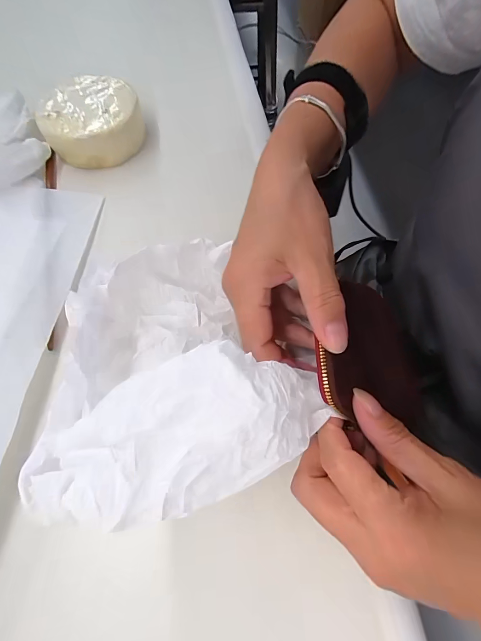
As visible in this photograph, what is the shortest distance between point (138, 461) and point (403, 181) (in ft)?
1.633

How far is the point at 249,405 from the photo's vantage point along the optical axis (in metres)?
0.121

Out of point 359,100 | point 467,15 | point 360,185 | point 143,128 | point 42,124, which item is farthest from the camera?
point 360,185

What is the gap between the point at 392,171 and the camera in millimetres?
435

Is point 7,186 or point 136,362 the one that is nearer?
point 136,362

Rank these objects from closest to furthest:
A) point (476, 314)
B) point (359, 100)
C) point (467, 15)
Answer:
point (476, 314)
point (467, 15)
point (359, 100)

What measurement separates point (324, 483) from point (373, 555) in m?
0.035

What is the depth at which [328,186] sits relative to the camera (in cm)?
27.1

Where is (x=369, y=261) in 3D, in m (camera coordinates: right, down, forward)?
(0.134, -0.061, 0.327)

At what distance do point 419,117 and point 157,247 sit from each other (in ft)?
1.209

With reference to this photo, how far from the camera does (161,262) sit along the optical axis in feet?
0.734

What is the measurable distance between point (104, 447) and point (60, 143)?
0.310 meters

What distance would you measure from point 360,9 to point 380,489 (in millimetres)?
335

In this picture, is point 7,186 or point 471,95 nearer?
point 471,95

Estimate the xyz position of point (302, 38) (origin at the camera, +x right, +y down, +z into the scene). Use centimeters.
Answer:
(42.0, -190.2, 212.1)

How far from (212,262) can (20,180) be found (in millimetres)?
218

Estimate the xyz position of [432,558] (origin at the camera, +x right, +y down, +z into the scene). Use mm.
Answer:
(81, 100, 133)

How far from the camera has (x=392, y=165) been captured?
428mm

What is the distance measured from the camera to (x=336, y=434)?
6.66 inches

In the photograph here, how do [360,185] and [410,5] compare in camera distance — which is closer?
[410,5]

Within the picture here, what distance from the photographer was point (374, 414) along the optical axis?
6.76 inches

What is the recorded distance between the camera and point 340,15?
0.251m

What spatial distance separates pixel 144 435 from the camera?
11.0 cm
